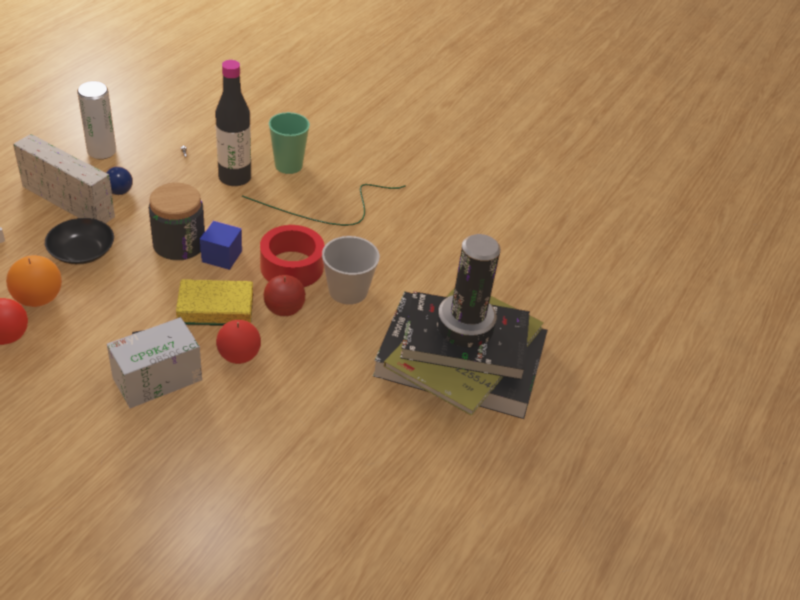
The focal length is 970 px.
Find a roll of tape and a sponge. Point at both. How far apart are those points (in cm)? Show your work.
Roll of tape: pixel (292, 243), depth ≈ 162.7 cm
Sponge: pixel (214, 302), depth ≈ 149.7 cm
Difference across the image ≈ 14.4 cm
Depth difference = 162.7 - 149.7 = 13.0 cm
Straight-line distance = √(difference across the image² + depth difference²) = √(14.4² + 13.0²) = 19.4 cm
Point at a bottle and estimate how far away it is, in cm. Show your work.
Location: (233, 129)
Edges: (216, 123), (250, 122)
Size in pixels = √((250 - 216)² + (123 - 122)²) = 34 px
Physical size ≈ 5.8 cm
Depth = focal length × physical size / size in pixels = 970 × 5.8 / 34 = 165.5 cm
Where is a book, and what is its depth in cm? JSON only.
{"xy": [481, 358], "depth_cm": 140.9}
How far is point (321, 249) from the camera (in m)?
1.579
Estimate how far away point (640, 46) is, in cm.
225.2
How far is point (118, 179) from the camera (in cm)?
167.0
